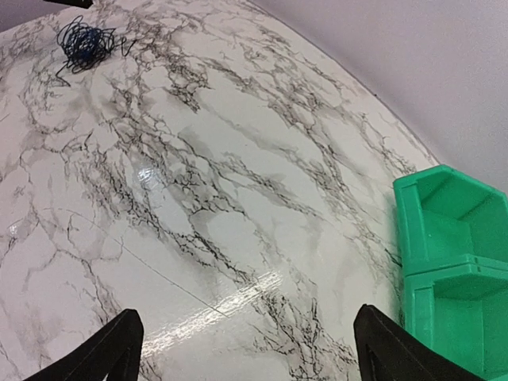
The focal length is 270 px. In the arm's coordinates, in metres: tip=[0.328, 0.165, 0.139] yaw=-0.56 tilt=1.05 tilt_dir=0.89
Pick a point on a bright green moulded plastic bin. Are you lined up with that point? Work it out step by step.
Bright green moulded plastic bin: at (452, 216)
Spot straight below the gripper: (216, 339)
Offset right in the image ≈ 0.318 m
Offset up in the image ≈ 0.129 m
Image right, in the arm's axes = (cos(yaw), sin(yaw)) = (cos(-0.56), sin(-0.56)) = (0.847, -0.531)
Image up, in the arm's axes = (-sin(yaw), cos(yaw)) = (0.531, 0.847)
Move = offset right · image right + offset up · image up = 0.318 · (0.847, -0.531) + 0.129 · (0.531, 0.847) = (0.338, -0.060) m
Goal = tip + move = (0.328, 0.165) + (0.338, -0.060) = (0.666, 0.105) m
Distance to move = √(0.338² + (-0.060)²) = 0.343 m
Lined up (within 0.02 m)? 0.343 ≥ 0.02, so no
